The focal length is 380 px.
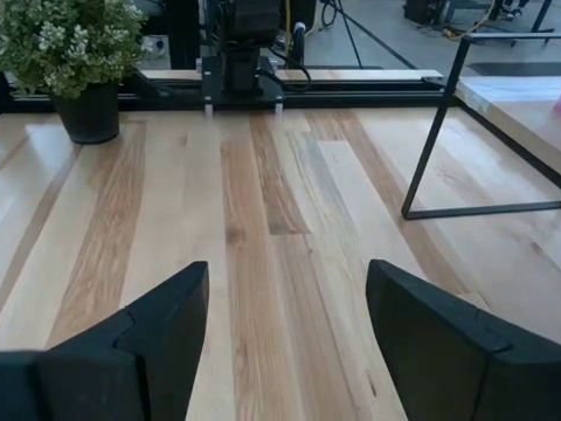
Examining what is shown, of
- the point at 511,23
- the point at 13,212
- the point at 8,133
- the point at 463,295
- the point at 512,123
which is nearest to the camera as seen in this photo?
the point at 512,123

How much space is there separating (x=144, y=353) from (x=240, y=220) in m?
0.329

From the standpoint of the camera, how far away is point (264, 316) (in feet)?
0.980

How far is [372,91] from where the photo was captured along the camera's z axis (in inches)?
25.56

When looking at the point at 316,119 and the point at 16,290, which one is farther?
the point at 316,119

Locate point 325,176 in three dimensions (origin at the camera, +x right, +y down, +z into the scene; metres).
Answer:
(0.053, -0.042, 0.463)

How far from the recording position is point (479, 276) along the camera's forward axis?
0.352 m

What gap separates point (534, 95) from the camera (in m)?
0.299

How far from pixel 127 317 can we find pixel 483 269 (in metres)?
0.362

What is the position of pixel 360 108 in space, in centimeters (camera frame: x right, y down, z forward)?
(12.9, -16.6, 62.6)

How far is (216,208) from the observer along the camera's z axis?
39.9 centimetres

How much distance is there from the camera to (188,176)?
442 millimetres

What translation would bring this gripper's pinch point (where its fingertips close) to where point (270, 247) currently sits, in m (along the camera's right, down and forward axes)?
(-0.013, 0.016, 0.250)

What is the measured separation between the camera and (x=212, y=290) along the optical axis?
314 mm

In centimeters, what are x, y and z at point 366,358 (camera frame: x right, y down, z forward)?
(6.2, 10.7, 27.8)

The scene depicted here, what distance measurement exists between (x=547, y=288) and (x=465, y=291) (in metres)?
0.076

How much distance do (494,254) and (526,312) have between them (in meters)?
0.068

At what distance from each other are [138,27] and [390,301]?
0.433 m

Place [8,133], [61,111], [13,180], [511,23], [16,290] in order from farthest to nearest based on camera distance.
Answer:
[511,23] → [8,133] → [61,111] → [13,180] → [16,290]

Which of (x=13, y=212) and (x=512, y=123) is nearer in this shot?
(x=512, y=123)

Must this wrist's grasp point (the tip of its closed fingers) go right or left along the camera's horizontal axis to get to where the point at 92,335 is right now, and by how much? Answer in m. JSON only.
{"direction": "left", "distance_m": 0.034}

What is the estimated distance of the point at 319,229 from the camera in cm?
38.5

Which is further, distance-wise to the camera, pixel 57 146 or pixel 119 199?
pixel 57 146

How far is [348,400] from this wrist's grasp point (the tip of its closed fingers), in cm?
18.3

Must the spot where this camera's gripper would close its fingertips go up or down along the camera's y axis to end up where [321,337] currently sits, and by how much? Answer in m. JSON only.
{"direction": "down", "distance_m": 0.077}

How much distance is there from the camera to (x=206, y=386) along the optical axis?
0.250m

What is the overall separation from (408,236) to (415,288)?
31.6 centimetres
